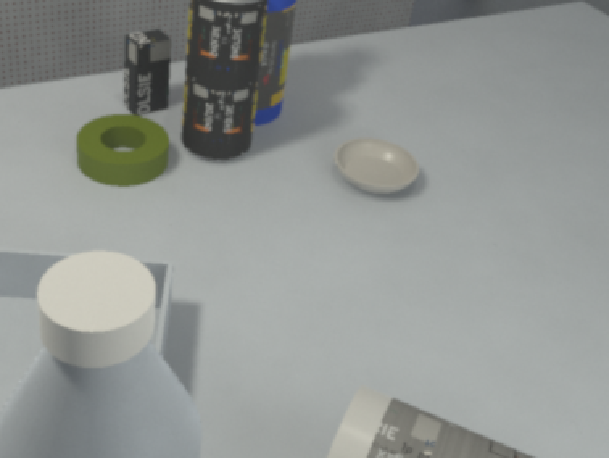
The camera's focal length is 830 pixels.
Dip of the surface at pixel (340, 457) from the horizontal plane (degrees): 35
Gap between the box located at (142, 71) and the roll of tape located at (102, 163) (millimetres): 27
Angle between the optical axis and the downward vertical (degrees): 51
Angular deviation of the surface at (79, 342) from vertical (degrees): 0
